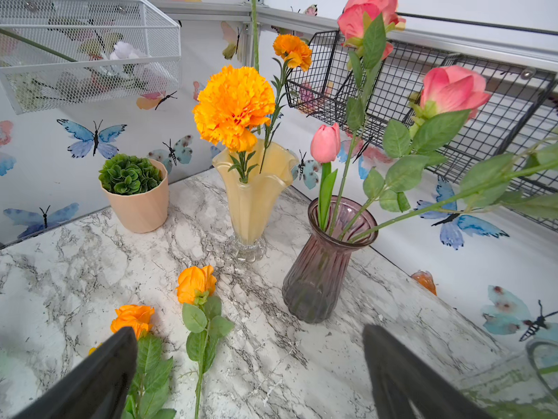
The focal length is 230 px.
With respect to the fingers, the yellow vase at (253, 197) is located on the right.
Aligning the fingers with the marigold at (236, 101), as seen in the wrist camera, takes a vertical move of 7 cm up.
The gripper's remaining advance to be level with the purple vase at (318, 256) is 22 cm.
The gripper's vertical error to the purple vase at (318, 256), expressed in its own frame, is 13 cm down.
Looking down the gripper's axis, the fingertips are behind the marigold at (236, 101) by 16 cm.
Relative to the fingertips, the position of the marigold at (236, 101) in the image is higher.
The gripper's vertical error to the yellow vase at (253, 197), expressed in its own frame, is 7 cm down.
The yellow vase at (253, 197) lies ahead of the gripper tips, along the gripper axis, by 29 cm.
